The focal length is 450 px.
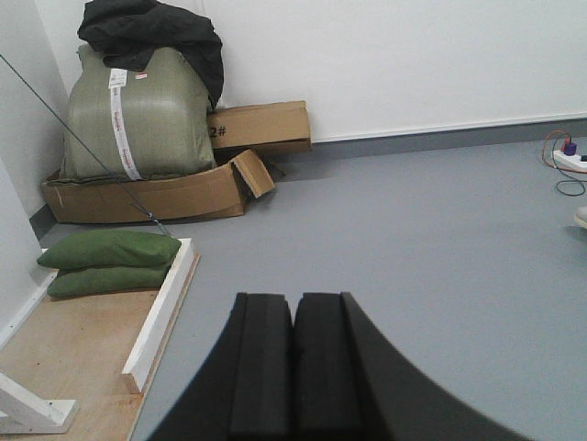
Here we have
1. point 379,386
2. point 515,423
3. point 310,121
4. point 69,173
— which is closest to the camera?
point 379,386

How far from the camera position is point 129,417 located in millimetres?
1165

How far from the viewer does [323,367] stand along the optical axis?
0.105 meters

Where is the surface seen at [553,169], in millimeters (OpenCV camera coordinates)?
(1189, -165, 2101)

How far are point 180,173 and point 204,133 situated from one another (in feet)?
0.675

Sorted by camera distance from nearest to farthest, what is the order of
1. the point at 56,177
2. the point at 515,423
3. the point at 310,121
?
1. the point at 515,423
2. the point at 56,177
3. the point at 310,121

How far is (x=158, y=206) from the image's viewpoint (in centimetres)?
200.5

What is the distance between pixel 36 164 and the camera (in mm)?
2123

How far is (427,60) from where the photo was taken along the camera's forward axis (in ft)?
7.323

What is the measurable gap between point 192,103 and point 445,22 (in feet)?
4.046

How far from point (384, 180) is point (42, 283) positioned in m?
1.524

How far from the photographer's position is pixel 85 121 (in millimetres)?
1876

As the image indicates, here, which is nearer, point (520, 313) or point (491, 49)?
point (520, 313)

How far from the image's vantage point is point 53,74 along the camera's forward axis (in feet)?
7.568

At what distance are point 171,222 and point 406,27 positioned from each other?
1.435 meters

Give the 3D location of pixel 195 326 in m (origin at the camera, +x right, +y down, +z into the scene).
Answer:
(-0.313, 0.387, 1.455)

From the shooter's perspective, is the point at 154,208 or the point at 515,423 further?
the point at 154,208

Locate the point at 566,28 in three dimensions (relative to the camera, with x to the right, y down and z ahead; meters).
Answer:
(1.268, -0.822, 2.132)

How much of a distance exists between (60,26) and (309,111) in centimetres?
129.4

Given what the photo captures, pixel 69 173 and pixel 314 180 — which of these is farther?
pixel 314 180

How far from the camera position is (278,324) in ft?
0.388

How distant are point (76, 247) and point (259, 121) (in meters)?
0.975

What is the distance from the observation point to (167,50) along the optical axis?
2003 millimetres
